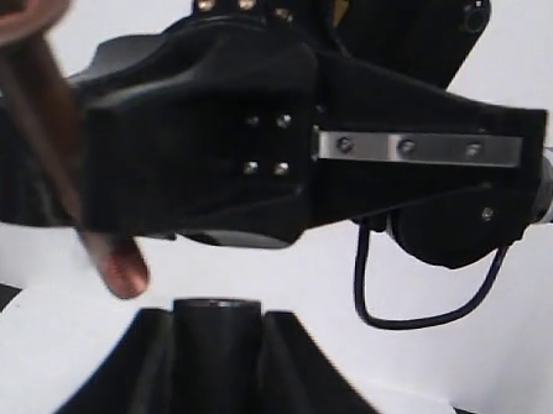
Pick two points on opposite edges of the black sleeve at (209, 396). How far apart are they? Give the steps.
True size ≈ 1.5 cm
Edge pixels: (171, 395), (257, 398)
Size in the image = √((257 - 171)² + (398 - 395)²) = 86 px
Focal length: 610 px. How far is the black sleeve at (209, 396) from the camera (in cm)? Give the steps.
Distance = focal length · true size / size in the image = 610 · 1.5 / 86 = 10.6 cm
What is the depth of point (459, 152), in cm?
14.3
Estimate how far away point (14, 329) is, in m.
0.725
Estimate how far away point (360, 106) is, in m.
0.147
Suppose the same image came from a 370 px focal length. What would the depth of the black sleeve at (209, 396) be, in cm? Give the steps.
Distance = focal length · true size / size in the image = 370 · 1.5 / 86 = 6.5 cm
